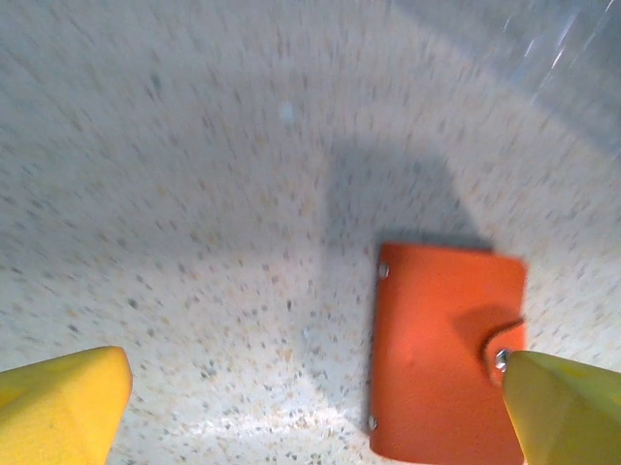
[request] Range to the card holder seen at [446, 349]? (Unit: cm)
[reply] 18.4 cm
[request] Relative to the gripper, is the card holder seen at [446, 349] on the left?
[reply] no
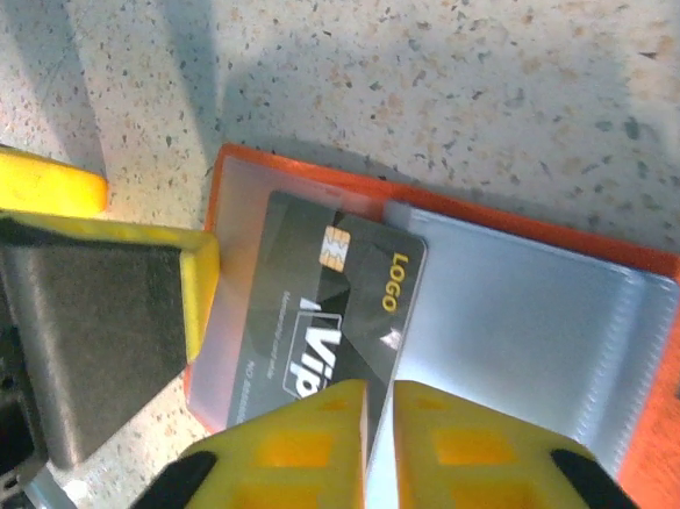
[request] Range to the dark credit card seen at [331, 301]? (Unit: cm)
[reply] 12.9 cm
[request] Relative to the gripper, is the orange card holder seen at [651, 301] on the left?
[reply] no
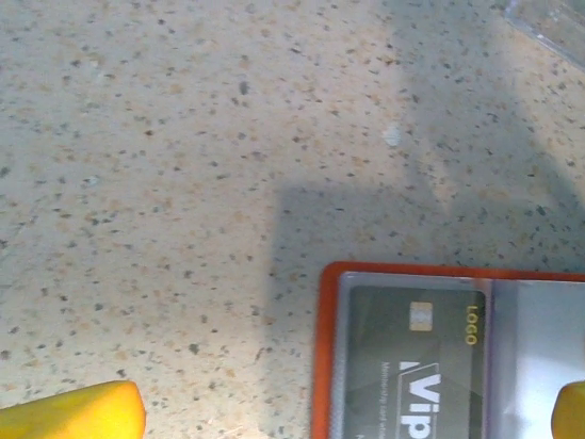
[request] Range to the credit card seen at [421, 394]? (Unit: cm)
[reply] 15.8 cm
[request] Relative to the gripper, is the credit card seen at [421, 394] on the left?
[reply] no
